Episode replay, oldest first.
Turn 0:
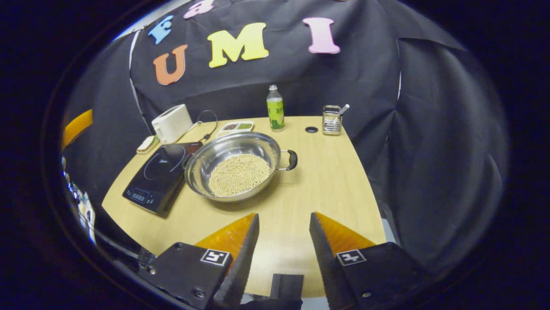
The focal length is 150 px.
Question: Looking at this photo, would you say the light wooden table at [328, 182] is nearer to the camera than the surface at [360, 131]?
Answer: yes

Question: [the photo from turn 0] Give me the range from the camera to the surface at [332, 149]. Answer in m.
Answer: 0.487

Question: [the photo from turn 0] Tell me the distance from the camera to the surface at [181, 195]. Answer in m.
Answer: 0.381

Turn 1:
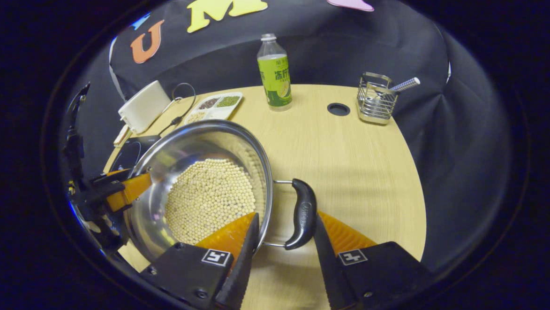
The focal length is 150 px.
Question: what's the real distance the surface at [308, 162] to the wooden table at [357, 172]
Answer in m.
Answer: 0.085

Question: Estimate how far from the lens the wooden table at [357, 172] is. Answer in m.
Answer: 0.215

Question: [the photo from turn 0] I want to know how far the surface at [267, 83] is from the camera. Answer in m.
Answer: 0.740

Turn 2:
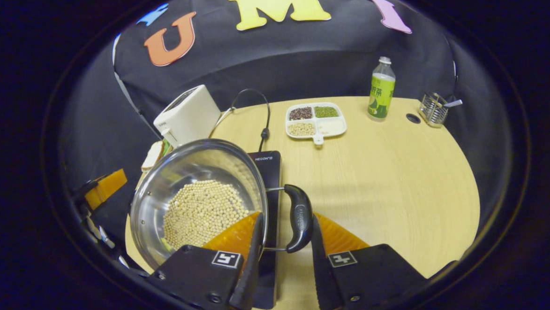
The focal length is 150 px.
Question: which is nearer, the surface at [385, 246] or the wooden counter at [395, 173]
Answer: surface at [385, 246]

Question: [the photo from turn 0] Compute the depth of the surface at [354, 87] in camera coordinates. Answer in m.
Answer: 0.666

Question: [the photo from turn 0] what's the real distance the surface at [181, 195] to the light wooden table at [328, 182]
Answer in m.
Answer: 0.434

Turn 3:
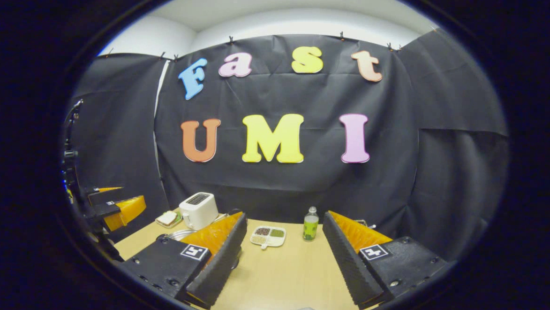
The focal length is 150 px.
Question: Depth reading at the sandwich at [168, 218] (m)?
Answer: 0.616

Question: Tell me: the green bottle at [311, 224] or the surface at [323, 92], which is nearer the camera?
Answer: green bottle at [311, 224]

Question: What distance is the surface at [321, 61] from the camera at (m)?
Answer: 0.752

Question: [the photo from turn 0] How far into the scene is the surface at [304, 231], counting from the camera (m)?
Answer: 0.267

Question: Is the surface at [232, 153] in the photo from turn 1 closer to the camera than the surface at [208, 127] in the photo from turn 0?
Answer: yes

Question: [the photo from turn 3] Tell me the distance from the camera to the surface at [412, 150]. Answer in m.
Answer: 0.655

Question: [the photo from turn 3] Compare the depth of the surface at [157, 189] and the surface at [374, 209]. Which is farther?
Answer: surface at [157, 189]

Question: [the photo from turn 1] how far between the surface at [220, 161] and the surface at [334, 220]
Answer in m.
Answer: 0.215

